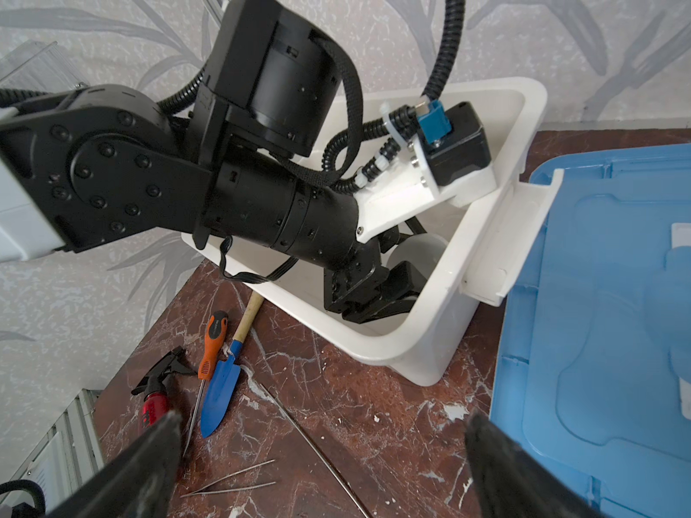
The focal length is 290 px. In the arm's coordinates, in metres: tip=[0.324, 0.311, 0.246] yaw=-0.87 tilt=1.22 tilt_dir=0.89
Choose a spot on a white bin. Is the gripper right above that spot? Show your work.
White bin: pixel (411, 342)
Where the gripper would land: (443, 487)
Offset right in the image ≈ 0.026 m (measured parallel to the ground, though from here the point appears left of the landing spot)
Offset up in the image ≈ 0.048 m
Image right, in the arm's axes = (cos(yaw), sin(yaw)) = (cos(-0.87), sin(-0.87)) = (0.645, -0.764)
Image up, in the arm's axes = (-sin(yaw), cos(yaw)) = (0.764, 0.645)
Move = offset right × image right + offset up × image up = 0.026 × (0.645, -0.764) + 0.048 × (0.764, 0.645) = (0.053, 0.011) m
New position = tip + move = (0.324, 0.311) + (0.053, 0.011) = (0.377, 0.322) m
Length of the move = √(0.053² + 0.011²) = 0.054 m
Lined up (within 0.02 m)? 0.054 ≥ 0.02, so no
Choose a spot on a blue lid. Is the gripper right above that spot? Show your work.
Blue lid: pixel (621, 362)
Where the gripper would land: (443, 487)
Offset right in the image ≈ 0.162 m
Offset up in the image ≈ 0.070 m
Image right, in the arm's axes = (cos(yaw), sin(yaw)) = (cos(-0.87), sin(-0.87)) = (0.645, -0.764)
Image up, in the arm's axes = (-sin(yaw), cos(yaw)) = (0.764, 0.645)
Move = offset right × image right + offset up × image up = 0.162 × (0.645, -0.764) + 0.070 × (0.764, 0.645) = (0.158, -0.079) m
New position = tip + move = (0.324, 0.311) + (0.158, -0.079) = (0.482, 0.232) m
Length of the move = √(0.158² + (-0.079)²) = 0.177 m
Lined up (within 0.02 m)? 0.177 ≥ 0.02, so no
